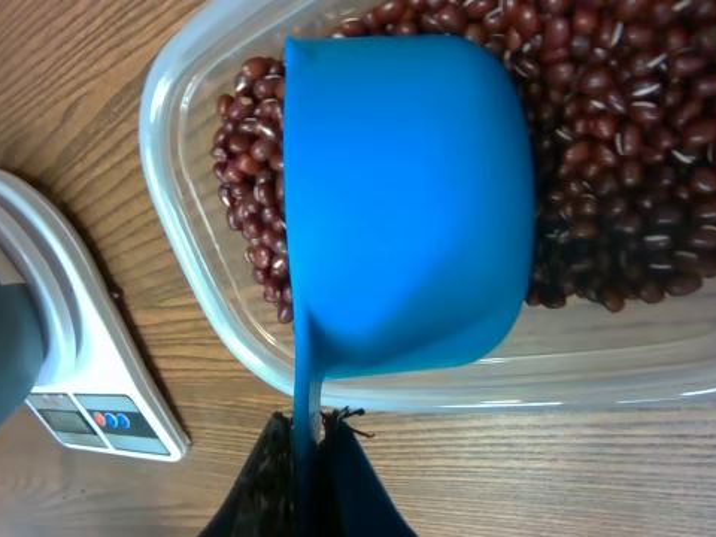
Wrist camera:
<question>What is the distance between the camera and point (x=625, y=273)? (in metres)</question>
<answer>0.124 m</answer>
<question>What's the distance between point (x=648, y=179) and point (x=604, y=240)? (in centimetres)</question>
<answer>1.7 cm</answer>
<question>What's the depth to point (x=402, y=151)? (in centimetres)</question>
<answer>9.0 cm</answer>
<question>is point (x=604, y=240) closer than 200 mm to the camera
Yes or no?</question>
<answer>Yes</answer>
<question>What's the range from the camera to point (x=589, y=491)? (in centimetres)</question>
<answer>21.0 cm</answer>
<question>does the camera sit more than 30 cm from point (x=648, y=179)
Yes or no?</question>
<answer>No</answer>
